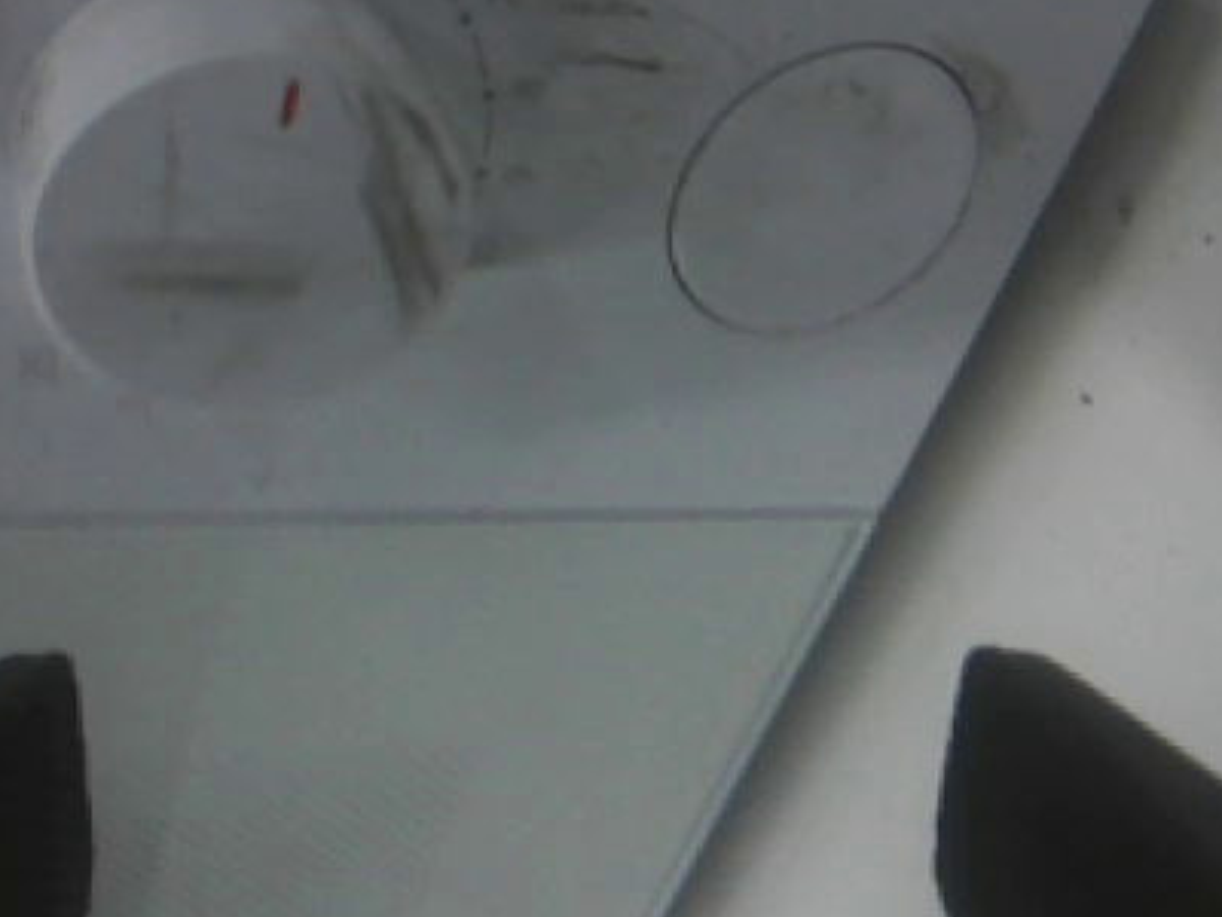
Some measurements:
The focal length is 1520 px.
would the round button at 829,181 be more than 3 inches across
No

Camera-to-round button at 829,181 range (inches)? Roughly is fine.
Close to 6 inches.

